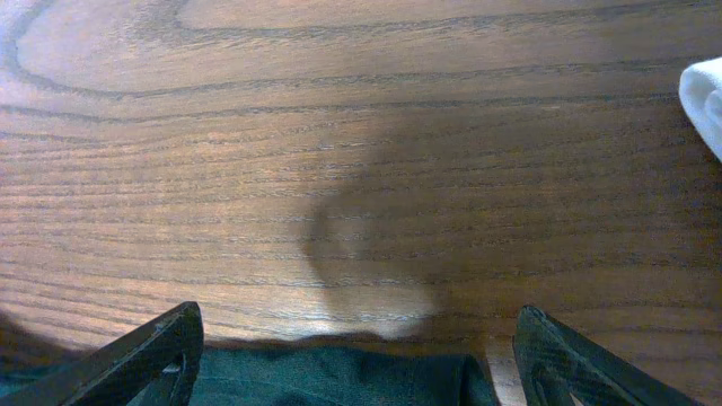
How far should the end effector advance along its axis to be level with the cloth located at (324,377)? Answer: Around 1.3 centimetres forward.
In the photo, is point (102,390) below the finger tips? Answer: Yes.
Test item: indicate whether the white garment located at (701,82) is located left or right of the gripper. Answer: Confirmed: right.
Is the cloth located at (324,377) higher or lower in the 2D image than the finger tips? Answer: In the 2D image, the cloth located at (324,377) appears lower than the finger tips.
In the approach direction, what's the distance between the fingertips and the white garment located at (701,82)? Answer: 2.6 centimetres forward.
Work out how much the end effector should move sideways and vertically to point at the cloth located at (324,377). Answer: 1.1 centimetres to the left and 3.1 centimetres down, then it's aligned.
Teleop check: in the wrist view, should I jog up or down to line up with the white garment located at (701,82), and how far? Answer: A correction of 6.0 centimetres up.
